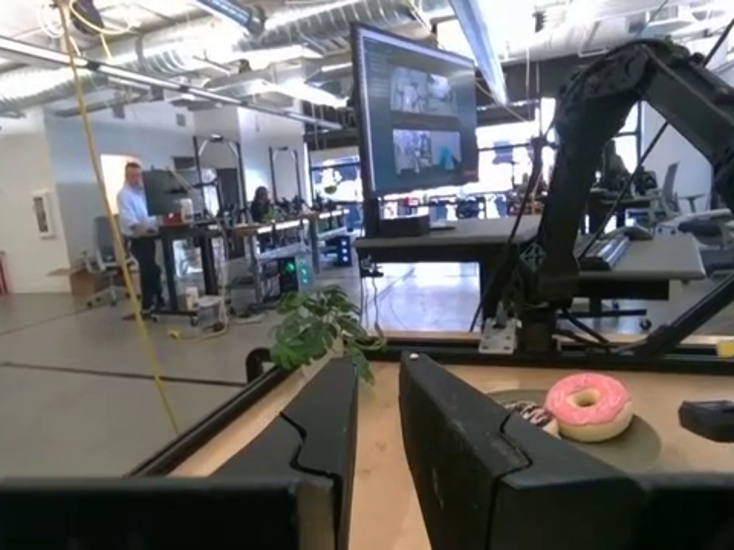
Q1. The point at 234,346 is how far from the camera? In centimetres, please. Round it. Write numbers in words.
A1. three hundred fifty-six centimetres

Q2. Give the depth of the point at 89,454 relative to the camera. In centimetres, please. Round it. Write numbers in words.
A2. two hundred twelve centimetres

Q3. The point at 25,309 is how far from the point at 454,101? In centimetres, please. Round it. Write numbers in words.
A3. five hundred nineteen centimetres

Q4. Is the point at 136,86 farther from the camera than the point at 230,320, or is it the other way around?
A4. the point at 136,86

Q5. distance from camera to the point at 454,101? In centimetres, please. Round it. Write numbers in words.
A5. one hundred fifty-nine centimetres

